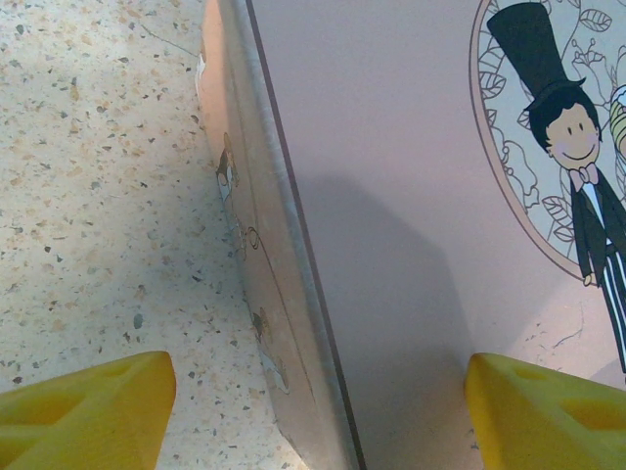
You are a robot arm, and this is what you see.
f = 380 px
The 3D distance between pixel (157, 273) and pixel (393, 177) comes to 10.3 cm.
The segment joining pixel (357, 401) and pixel (519, 267) has a length of 5.9 cm.
In this photo, of pixel (474, 68) and pixel (157, 273), the one closer to the camera is pixel (474, 68).
In the real scene, pixel (257, 205) and pixel (474, 68) are separated by 7.3 cm, point to point.
Of pixel (357, 401) and pixel (257, 205), the shallower in depth is pixel (357, 401).
The camera is separated from pixel (132, 132) by 15.4 cm.
Pixel (519, 267) lies at roughly 10.5 cm from the camera.
